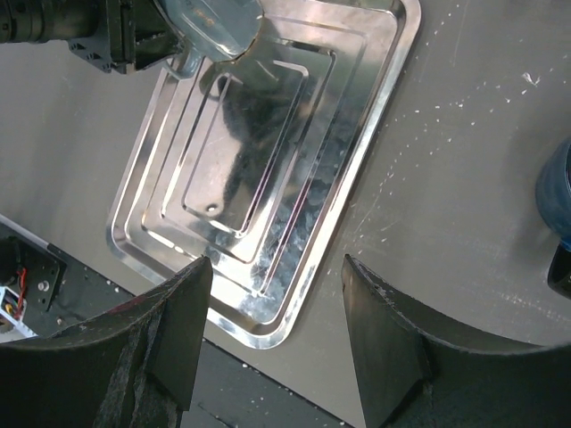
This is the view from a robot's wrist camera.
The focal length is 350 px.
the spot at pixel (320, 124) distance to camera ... 32.6 cm
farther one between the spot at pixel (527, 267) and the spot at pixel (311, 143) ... The spot at pixel (311, 143)
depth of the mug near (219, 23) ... 32.4 cm
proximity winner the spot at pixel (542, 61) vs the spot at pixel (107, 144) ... The spot at pixel (542, 61)
